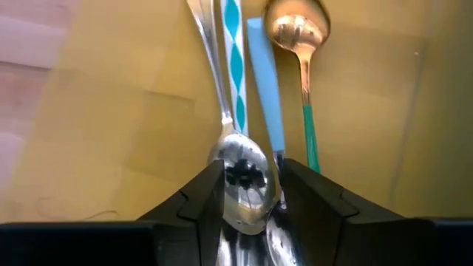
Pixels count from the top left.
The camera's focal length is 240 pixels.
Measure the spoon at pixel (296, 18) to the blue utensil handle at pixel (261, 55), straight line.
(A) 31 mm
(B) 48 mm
(A) 31 mm
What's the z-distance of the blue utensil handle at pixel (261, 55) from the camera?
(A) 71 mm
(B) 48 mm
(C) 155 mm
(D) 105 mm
(C) 155 mm
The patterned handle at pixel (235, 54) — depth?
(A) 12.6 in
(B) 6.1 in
(B) 6.1 in
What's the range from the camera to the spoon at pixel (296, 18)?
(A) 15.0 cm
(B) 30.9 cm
(A) 15.0 cm
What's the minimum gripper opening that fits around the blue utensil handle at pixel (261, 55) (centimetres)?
1.3 cm
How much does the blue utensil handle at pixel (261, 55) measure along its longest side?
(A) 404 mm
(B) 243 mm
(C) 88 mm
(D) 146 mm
(C) 88 mm
